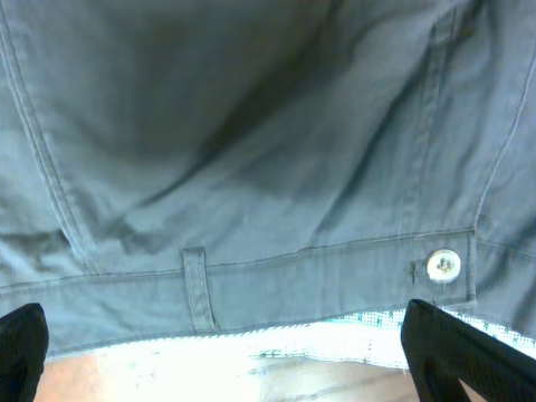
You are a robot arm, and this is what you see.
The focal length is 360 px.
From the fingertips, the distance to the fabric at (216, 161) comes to 4 in.
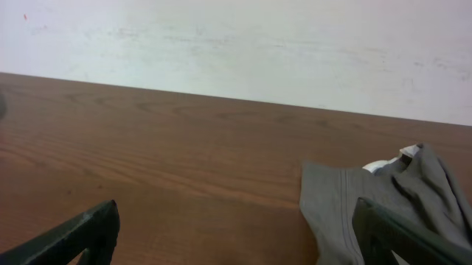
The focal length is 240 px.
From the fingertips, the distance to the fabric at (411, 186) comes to 13 in.
